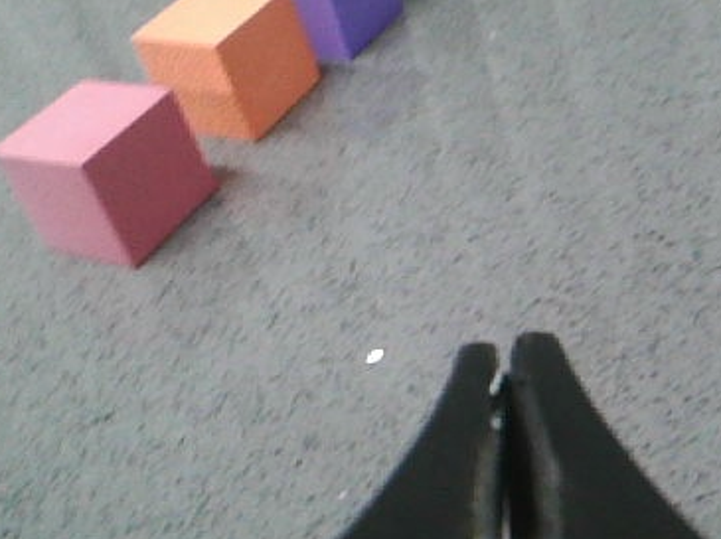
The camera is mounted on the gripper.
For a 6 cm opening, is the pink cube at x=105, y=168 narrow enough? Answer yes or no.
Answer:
No.
